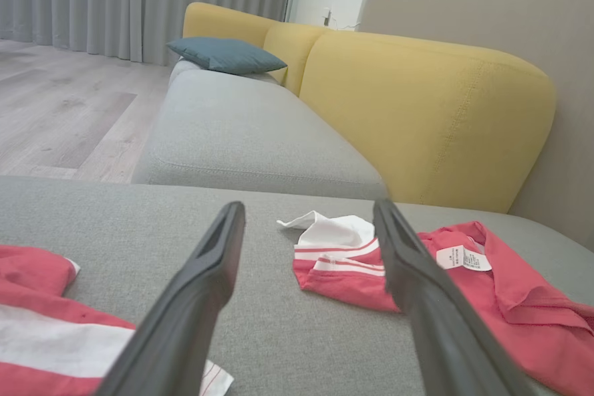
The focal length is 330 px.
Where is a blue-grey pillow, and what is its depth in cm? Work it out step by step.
Pixel: (230, 56)
Endpoints: (168, 47), (285, 64)
Size in pixels = √((285 - 168)² + (64 - 47)²) = 118 px
Physical size ≈ 63.3 cm
Depth = focal length × physical size / size in pixels = 330 × 63.3 / 118 = 177.0 cm
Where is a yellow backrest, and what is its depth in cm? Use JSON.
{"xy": [441, 106], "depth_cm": 70.9}
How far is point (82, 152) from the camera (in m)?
1.253
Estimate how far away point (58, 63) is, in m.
2.474
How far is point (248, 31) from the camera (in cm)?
266.5
